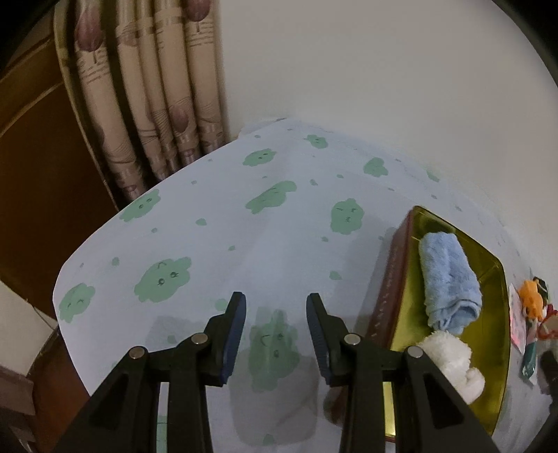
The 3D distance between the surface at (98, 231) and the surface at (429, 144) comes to 23 inches.
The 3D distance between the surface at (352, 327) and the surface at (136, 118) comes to 24 inches.
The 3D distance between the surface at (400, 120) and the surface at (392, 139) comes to 2 inches.
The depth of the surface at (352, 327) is 7 inches.
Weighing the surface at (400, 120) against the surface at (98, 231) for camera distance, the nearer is the surface at (98, 231).
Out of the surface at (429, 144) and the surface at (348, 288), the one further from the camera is the surface at (429, 144).
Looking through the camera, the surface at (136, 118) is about 16 inches away.
